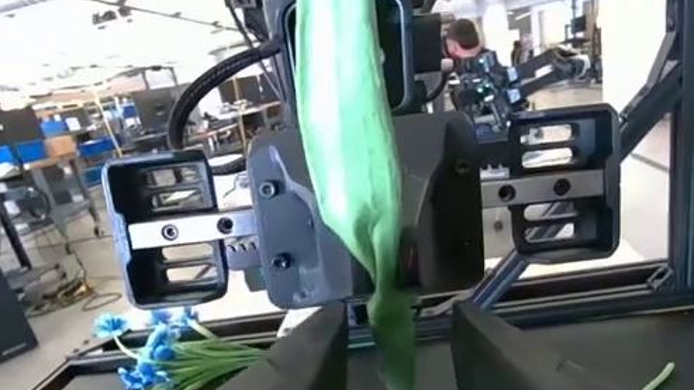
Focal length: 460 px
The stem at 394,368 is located one centimetre from the end effector's fingertips.
